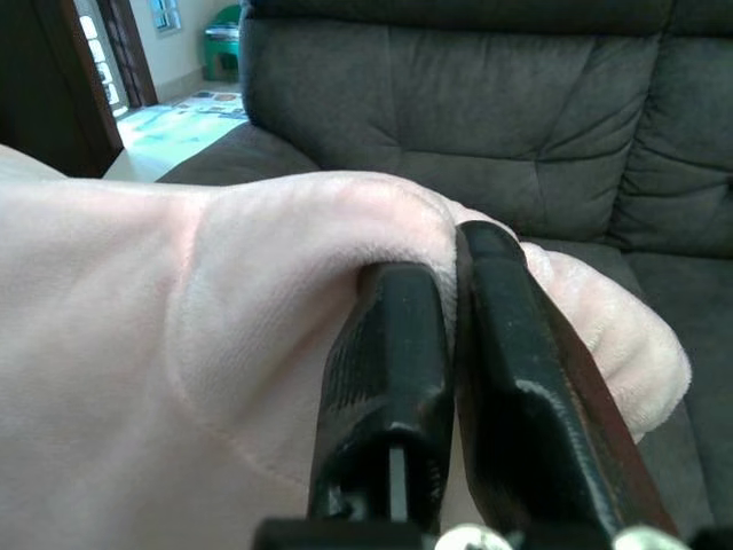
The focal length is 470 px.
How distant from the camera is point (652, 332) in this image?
99 mm

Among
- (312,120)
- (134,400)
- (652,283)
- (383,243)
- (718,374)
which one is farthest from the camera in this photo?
(312,120)

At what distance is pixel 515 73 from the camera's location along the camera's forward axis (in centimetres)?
73.2

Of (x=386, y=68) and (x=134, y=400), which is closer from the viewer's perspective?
(x=134, y=400)

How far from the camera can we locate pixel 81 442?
0.383 feet

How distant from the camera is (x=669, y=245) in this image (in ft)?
2.515

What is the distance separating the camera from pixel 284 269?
0.274 ft

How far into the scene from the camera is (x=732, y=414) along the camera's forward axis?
0.491 m

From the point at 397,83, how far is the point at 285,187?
2.402 ft

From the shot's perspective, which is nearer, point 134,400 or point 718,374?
point 134,400

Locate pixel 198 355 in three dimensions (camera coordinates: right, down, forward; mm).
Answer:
(-35, 19, 95)

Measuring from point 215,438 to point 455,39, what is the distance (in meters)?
0.776

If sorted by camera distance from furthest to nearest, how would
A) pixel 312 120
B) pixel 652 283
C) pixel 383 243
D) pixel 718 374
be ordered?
pixel 312 120
pixel 652 283
pixel 718 374
pixel 383 243

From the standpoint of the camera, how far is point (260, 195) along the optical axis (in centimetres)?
9.9

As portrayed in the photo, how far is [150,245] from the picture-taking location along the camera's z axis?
0.113m

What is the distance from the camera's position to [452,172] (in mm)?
781

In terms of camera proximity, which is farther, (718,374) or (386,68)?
(386,68)

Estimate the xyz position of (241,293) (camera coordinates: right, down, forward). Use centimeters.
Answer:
(-2.5, 0.6, 9.0)

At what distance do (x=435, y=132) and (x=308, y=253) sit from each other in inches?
28.82

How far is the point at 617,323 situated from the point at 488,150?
2.343 feet

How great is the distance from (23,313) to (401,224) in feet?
0.333

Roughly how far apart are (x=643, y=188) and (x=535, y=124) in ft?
0.689

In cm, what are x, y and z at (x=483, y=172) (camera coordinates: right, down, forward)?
(19.3, -15.2, 77.4)
